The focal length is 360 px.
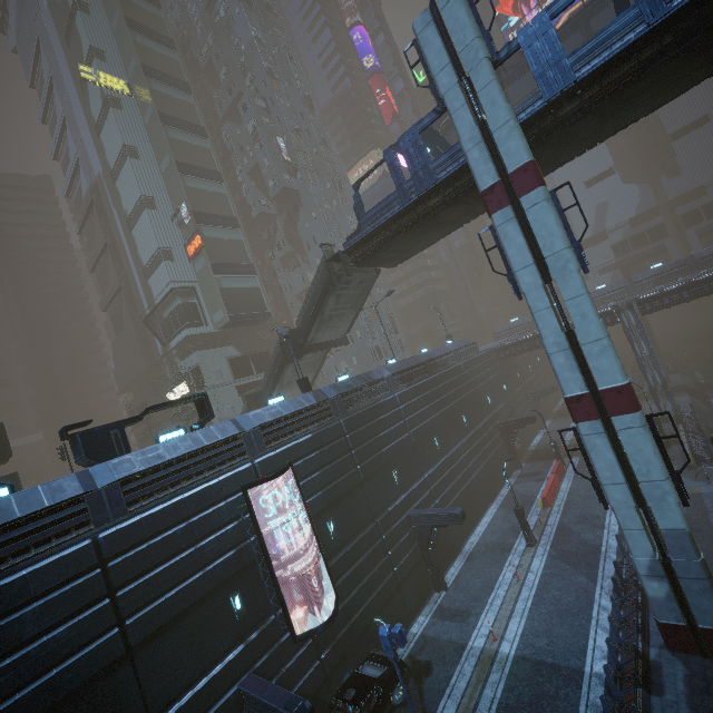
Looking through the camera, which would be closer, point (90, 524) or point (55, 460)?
point (90, 524)

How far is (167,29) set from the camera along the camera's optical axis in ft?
144

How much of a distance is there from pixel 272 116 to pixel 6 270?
68189 millimetres

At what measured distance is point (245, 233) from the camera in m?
46.2

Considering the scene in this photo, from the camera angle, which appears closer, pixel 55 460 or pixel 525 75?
pixel 525 75

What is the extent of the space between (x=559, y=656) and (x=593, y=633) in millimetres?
1881

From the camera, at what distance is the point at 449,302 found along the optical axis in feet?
241

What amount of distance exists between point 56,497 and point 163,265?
3094 centimetres

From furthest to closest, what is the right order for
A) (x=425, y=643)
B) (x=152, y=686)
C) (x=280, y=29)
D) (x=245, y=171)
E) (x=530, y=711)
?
(x=280, y=29) > (x=245, y=171) > (x=425, y=643) > (x=530, y=711) > (x=152, y=686)

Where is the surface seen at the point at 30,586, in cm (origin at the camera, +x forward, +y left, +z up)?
(999, 913, -645)

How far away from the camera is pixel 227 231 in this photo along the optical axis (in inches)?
1609

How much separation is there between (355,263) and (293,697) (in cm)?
1897

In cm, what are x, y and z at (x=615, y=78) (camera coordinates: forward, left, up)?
(1272, -924, 992)

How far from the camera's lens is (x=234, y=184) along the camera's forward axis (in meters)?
54.8

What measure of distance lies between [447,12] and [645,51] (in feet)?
24.4

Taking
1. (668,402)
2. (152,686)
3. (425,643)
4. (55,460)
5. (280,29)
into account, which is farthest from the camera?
(55,460)

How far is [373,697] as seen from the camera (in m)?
14.5

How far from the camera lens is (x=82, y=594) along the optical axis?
10.7 metres

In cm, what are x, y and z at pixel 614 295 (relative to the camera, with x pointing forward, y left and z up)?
(4569, -3305, 778)

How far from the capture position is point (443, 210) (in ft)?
58.4

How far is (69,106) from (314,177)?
1231 inches

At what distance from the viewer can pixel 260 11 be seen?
57469 millimetres

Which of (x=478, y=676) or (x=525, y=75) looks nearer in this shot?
(x=478, y=676)
